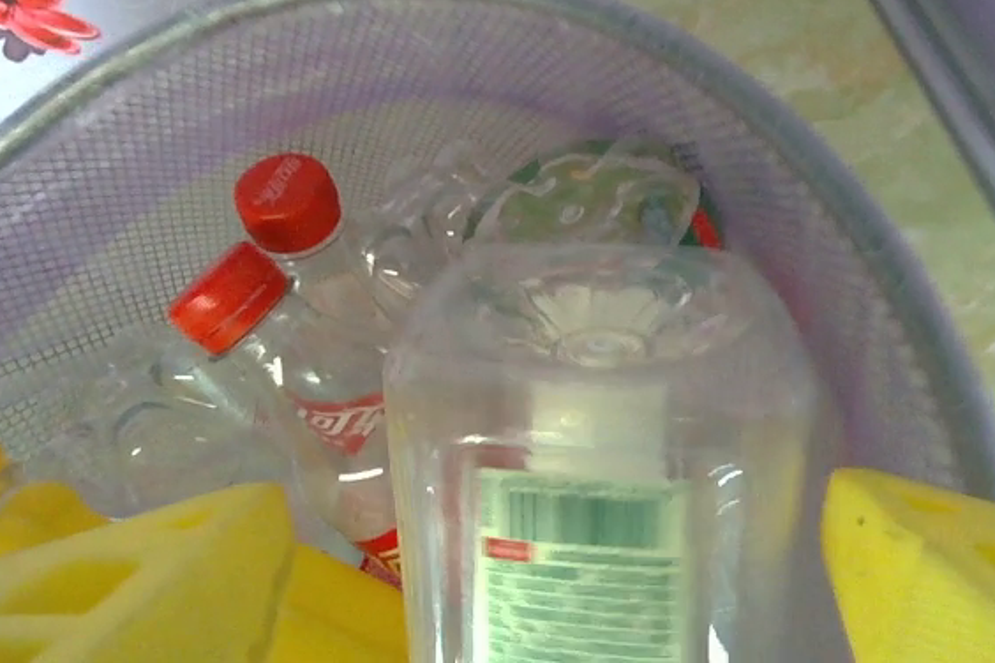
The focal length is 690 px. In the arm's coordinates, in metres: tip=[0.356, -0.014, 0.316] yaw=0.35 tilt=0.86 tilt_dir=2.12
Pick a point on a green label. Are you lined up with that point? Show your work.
Green label: at (583, 561)
Spot straight below the gripper: (575, 512)
Offset right in the image ≈ 0.001 m
Offset up in the image ≈ -0.007 m
Image right, in the arm's axes = (cos(yaw), sin(yaw)) = (cos(0.35), sin(0.35)) = (0.939, 0.343)
Image up, in the arm's axes = (-sin(yaw), cos(yaw)) = (-0.343, 0.939)
Move = offset right · image right + offset up · image up = 0.001 · (0.939, 0.343) + (-0.007) · (-0.343, 0.939) = (0.003, -0.006) m
Goal = tip + move = (0.356, -0.014) + (0.003, -0.006) = (0.359, -0.020) m
Distance to move = √(0.003² + (-0.006)²) = 0.007 m
Lined up (within 0.02 m)? 0.007 < 0.02, so yes
